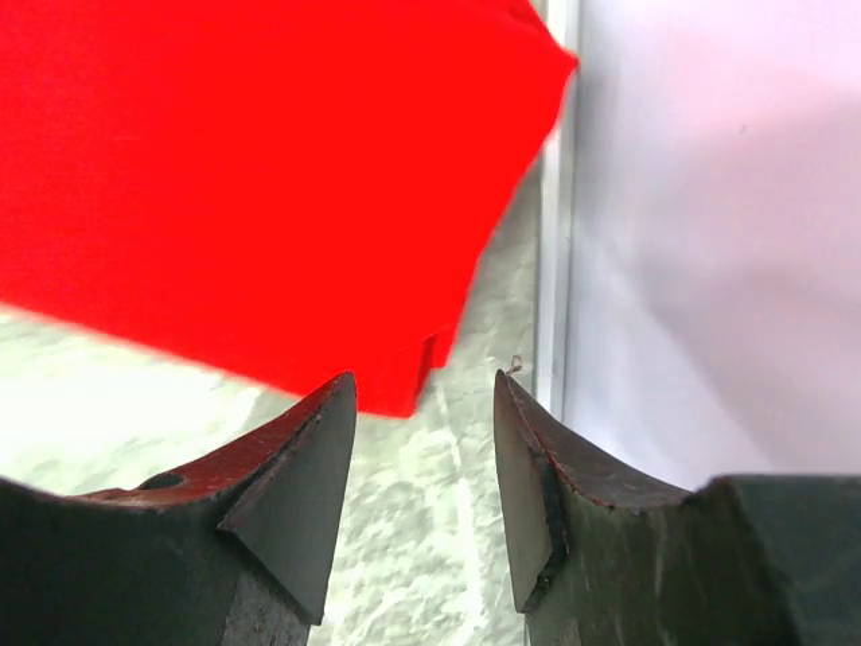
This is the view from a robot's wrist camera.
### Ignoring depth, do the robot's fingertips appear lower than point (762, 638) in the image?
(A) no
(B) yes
(A)

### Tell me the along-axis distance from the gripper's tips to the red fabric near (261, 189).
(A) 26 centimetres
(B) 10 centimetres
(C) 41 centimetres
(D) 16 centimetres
(B)

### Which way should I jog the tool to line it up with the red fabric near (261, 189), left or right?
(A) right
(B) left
(B)

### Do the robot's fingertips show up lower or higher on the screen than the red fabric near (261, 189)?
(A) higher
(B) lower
(B)

